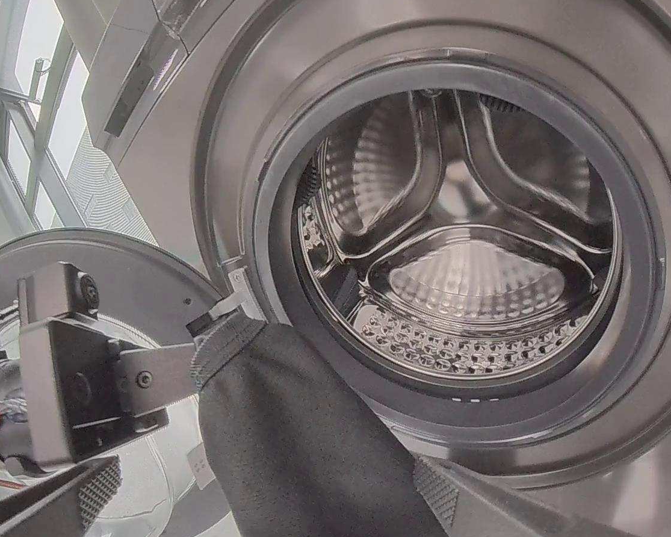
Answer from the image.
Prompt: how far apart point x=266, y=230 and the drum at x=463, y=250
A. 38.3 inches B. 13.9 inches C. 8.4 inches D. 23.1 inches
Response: B

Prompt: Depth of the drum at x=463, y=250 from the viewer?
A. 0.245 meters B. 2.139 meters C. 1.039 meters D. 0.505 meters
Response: D

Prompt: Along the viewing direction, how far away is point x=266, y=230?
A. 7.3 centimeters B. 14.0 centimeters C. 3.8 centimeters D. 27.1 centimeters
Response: D

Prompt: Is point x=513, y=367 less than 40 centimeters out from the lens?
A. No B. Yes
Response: B

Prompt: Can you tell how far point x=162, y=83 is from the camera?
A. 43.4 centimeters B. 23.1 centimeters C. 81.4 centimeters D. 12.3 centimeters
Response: B

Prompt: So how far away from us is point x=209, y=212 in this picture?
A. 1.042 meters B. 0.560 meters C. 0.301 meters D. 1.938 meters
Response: C

